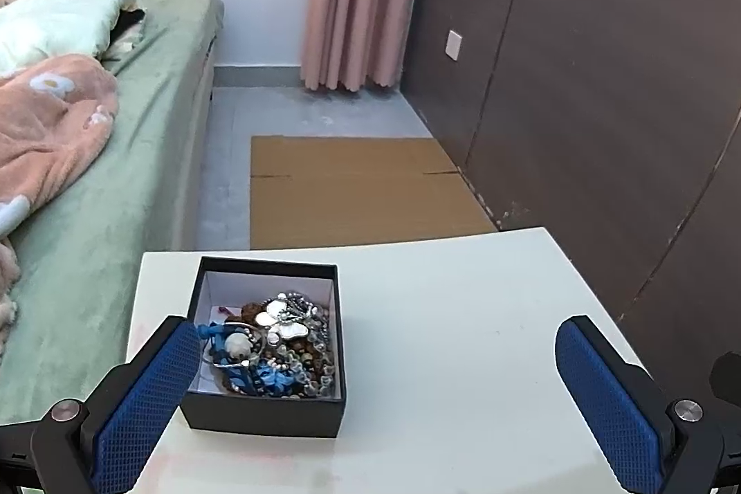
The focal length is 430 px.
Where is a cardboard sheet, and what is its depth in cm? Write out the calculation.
Pixel: (319, 191)
Edge pixels: (250, 192), (470, 192)
Size in the image = 470 - 250 = 220 px
Real size ≈ 67.1 cm
Distance = focal length × real size / size in the image = 430 × 67.1 / 220 = 131.1 cm
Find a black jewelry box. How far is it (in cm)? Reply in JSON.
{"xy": [227, 282], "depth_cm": 31.4}
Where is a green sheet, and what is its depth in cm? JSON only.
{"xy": [81, 248], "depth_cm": 35.0}
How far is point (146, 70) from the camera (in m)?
0.72
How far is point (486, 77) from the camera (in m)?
1.22
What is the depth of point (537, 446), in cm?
26.5
